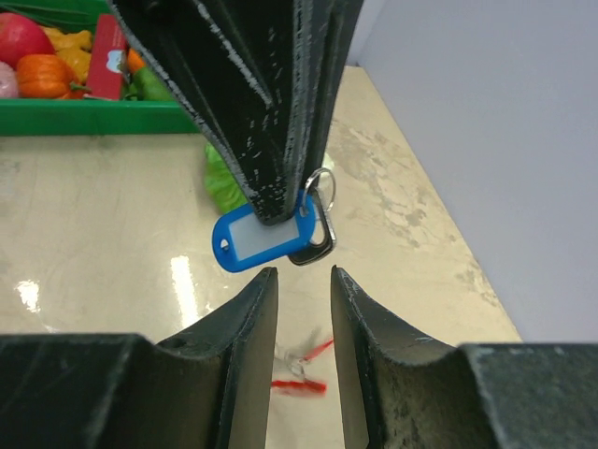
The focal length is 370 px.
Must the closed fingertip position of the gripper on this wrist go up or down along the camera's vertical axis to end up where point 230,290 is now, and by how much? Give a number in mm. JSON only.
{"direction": "down", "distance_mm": 54}

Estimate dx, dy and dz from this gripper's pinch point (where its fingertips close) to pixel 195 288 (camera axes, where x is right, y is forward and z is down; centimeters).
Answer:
(-12.7, 27.8, 5.0)

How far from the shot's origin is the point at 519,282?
541 millimetres

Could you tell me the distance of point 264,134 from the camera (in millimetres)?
109

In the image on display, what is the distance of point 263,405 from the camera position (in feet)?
0.325

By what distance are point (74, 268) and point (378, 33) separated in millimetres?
713

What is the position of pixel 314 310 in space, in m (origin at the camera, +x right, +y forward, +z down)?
(0.010, 0.462, 0.100)

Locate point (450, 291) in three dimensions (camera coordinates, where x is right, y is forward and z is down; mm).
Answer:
(216, 549, 92)

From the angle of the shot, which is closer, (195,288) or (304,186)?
(304,186)

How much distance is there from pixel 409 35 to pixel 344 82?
151 millimetres

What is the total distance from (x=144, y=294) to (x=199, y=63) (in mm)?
351

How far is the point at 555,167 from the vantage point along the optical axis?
483 mm

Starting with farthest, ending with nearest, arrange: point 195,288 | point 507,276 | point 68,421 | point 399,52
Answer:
1. point 399,52
2. point 507,276
3. point 195,288
4. point 68,421

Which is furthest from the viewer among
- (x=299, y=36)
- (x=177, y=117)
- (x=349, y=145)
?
(x=349, y=145)

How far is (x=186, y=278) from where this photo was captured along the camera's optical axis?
431 millimetres

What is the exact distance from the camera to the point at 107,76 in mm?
496

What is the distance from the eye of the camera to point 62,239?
0.409 m

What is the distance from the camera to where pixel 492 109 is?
1.826 ft

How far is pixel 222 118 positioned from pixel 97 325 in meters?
0.347

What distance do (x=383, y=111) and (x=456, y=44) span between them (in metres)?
0.185

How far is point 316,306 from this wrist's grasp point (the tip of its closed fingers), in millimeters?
325

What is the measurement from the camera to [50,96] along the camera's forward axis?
1.432 feet

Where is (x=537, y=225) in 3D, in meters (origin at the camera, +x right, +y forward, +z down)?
(0.325, 0.512, -0.006)

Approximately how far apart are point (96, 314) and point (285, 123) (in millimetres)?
366

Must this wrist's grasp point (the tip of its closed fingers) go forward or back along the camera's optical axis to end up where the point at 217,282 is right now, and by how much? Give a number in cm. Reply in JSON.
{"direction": "forward", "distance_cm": 29.0}

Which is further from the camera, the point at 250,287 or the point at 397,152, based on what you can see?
the point at 397,152

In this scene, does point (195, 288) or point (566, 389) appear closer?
point (566, 389)
